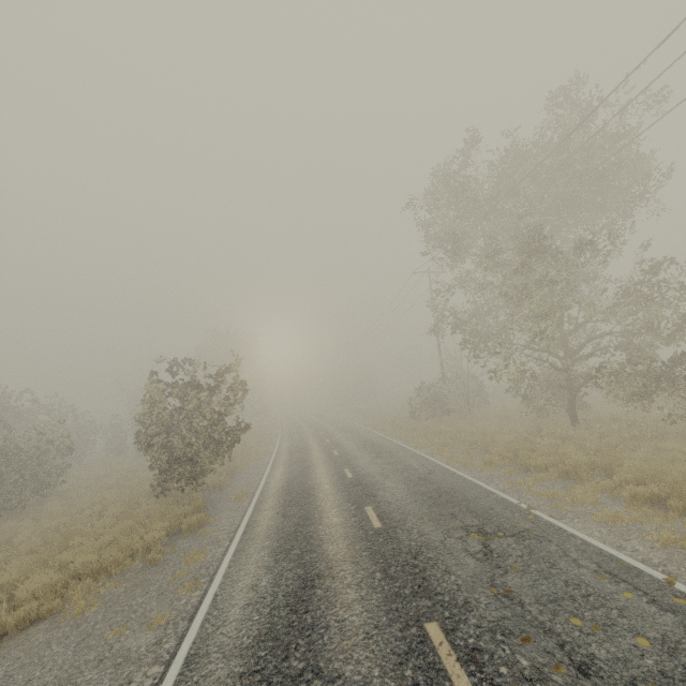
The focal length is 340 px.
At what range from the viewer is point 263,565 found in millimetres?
7383

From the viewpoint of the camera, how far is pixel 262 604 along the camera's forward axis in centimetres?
598

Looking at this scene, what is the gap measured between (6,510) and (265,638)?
62.8ft

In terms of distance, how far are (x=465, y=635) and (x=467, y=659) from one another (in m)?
0.40

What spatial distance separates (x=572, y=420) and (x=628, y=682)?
14.5 meters

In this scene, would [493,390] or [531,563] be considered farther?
[493,390]

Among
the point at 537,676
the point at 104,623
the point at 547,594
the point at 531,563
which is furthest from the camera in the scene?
the point at 104,623

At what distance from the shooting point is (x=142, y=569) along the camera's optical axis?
8.63 meters

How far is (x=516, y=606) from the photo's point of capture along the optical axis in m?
4.88

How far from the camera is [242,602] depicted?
613 centimetres

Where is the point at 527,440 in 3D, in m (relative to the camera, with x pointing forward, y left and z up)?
(15.18, -8.18, -4.29)

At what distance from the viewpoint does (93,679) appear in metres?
5.14

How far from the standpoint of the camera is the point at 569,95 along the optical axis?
1438 centimetres

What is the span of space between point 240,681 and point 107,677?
2.42m

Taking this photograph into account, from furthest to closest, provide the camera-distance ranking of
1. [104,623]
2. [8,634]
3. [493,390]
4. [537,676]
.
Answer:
[493,390] > [8,634] > [104,623] > [537,676]

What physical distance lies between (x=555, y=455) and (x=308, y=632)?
11.5 metres

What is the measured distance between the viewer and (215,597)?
652 cm

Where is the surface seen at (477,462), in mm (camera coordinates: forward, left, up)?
(13508, -5298, -4707)

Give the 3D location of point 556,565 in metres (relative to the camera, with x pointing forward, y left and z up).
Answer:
(5.75, -3.58, -3.73)

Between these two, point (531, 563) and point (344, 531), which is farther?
point (344, 531)

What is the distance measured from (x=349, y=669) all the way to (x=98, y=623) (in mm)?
5501

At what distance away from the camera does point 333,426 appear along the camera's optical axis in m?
32.6
